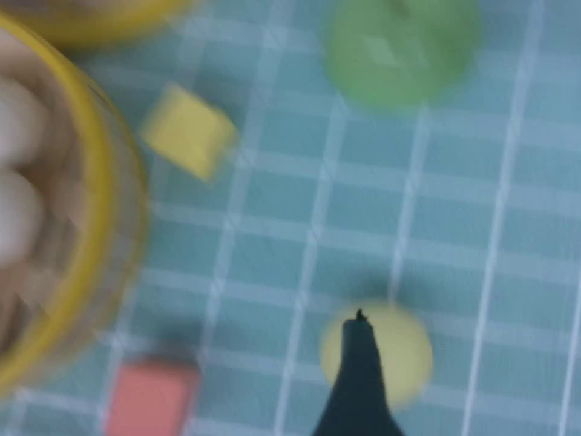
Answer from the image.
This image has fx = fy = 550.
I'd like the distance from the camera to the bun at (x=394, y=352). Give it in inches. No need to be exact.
Roughly 10 inches from the viewpoint.
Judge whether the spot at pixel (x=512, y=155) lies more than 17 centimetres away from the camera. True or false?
True
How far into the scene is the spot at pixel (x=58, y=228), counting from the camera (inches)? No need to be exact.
Roughly 11 inches from the viewpoint.
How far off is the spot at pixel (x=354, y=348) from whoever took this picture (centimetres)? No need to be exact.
The spot at pixel (x=354, y=348) sits about 10 centimetres away.
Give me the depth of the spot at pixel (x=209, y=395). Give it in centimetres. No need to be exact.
That's 30 centimetres.
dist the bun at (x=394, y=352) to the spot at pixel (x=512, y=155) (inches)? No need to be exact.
I'd say 5 inches.
